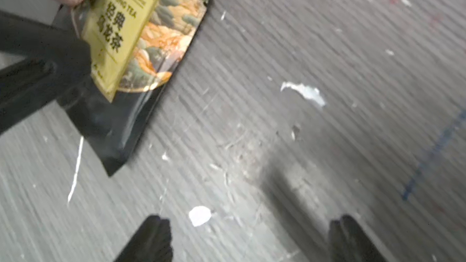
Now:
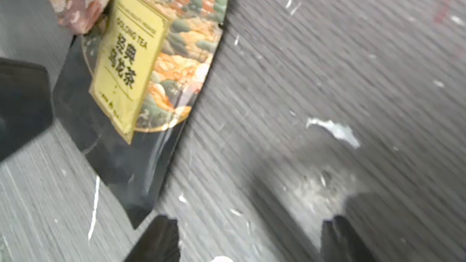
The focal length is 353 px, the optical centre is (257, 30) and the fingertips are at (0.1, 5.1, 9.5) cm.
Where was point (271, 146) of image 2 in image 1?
[250, 108]
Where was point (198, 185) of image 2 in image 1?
[181, 144]
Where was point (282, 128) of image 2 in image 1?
[260, 91]
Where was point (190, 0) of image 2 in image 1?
out of view
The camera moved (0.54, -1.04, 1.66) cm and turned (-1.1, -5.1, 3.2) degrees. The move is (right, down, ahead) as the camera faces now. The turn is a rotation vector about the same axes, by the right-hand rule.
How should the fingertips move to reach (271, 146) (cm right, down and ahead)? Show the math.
Match in image 1: (250, 108)
Lens distortion: small
Without the rotation = (250, 108) rotated by (1.1, 5.1, -3.2) degrees = (286, 101)
Parallax in y = 101 - 146 = -45 px
Pixels from centre = 101 - 30 = 71 px
Depth = (focal length * move down - pixels from centre * move ahead) / parallax = (353 * (-1.04) - 71 * 1.66) / (-45) = (-367.12 - 117.86) / (-45) = -484.98 / (-45) = 10.8 cm
Right of the camera: about 0.5 cm
Down from the camera: about 3.3 cm
Offset = (right, down, depth) - fingertips = (0.5, 3.3, 10.8) - (0.1, 5.1, 9.5) = (0.4, -1.8, 1.3) cm
Between the fingers? no
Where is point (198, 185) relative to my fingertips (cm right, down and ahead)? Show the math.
Match in image 1: (181, 144)
Lens distortion: small
Without the rotation = (181, 144) rotated by (1.1, 5.1, -3.2) degrees = (220, 138)
Parallax in y = 138 - 185 = -47 px
Pixels from centre = 138 - 30 = 108 px
Depth = (focal length * move down - pixels from centre * move ahead) / parallax = (353 * (-1.04) - 108 * 1.66) / (-47) = (-367.12 - 179.28) / (-47) = -546.4 / (-47) = 11.6 cm
Right of the camera: about -1.9 cm
Down from the camera: about 4.7 cm
Offset = (right, down, depth) - fingertips = (-1.9, 4.7, 11.6) - (0.1, 5.1, 9.5) = (-2.0, -0.4, 2.1) cm
Between the fingers? no
